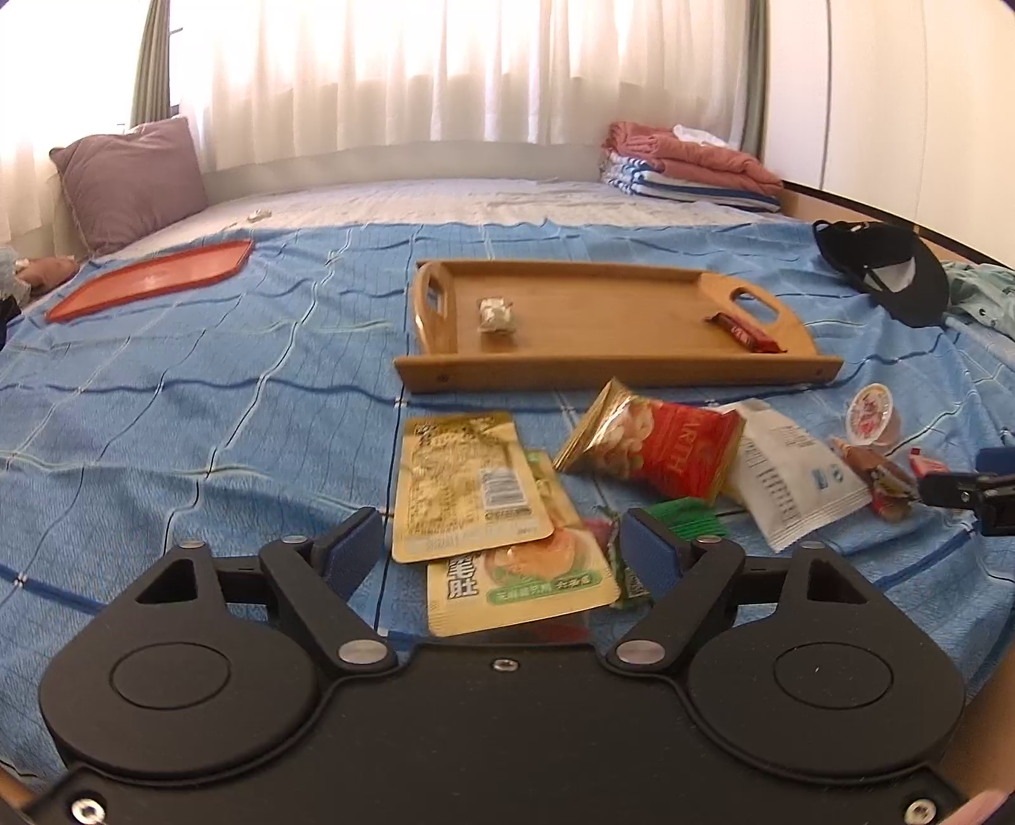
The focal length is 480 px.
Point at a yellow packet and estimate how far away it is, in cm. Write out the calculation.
Location: (467, 494)
Edges: (397, 493), (530, 472)
Size in pixels = √((530 - 397)² + (493 - 472)²) = 135 px
True size ≈ 6.4 cm
Depth = focal length × true size / size in pixels = 480 × 6.4 / 135 = 22.8 cm
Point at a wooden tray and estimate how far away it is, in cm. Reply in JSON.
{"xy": [590, 322], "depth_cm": 41.4}
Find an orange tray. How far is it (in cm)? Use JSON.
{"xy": [206, 264], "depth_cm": 61.4}
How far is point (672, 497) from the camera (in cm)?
21.6
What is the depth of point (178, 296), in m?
0.50
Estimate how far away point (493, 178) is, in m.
1.58
